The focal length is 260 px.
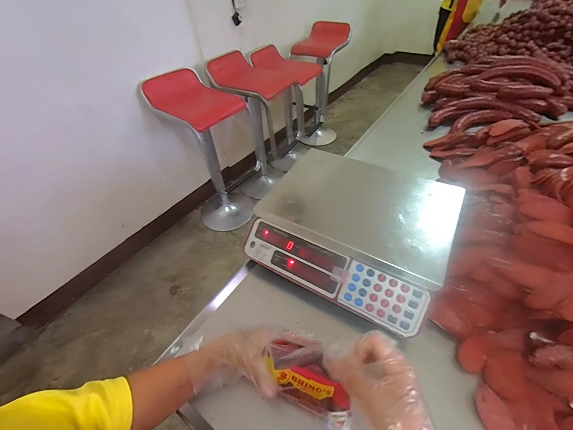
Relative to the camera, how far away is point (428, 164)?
794 mm

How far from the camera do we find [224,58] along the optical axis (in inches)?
58.12

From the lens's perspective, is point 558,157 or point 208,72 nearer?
point 558,157

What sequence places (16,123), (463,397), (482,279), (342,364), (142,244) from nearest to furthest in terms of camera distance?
(342,364) < (463,397) < (482,279) < (16,123) < (142,244)

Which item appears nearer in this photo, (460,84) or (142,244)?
(460,84)

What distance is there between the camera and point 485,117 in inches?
35.95

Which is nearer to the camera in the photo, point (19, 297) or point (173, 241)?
point (19, 297)

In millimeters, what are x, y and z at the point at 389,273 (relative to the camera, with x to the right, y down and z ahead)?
(167, 94, 417)

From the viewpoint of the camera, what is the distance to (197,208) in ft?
5.906

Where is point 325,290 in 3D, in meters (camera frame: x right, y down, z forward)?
(0.070, 0.136, 0.461)

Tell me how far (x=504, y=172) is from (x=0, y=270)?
5.946ft

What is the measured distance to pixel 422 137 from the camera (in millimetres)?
903

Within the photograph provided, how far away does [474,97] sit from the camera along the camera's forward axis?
942mm

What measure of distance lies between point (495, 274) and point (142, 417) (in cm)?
57.7

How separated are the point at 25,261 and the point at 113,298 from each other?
0.405 metres

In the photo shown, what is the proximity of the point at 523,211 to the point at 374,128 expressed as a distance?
1.825 ft

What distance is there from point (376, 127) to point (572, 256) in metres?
0.650

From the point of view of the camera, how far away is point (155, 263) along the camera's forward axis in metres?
1.464

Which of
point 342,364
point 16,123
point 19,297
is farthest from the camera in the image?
point 19,297

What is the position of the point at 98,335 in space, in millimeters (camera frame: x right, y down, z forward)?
(-897, 576, 1226)

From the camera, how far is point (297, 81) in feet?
5.229

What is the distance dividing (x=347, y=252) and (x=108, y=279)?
1.480m

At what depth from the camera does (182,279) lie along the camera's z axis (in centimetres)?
142.2
